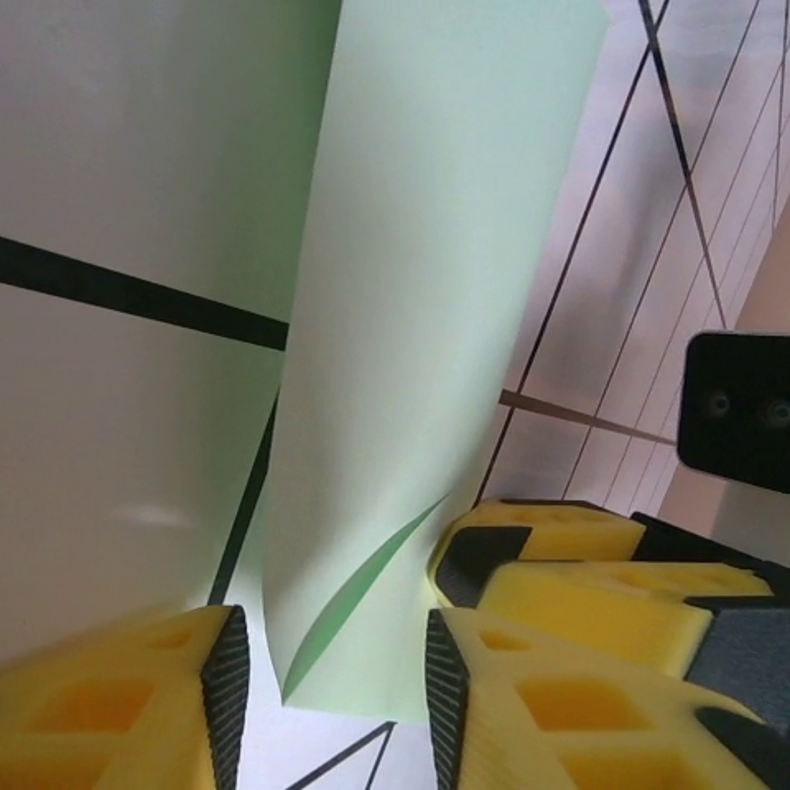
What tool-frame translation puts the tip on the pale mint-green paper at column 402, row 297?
1.0 cm right, then 4.1 cm up, then 3.0 cm forward
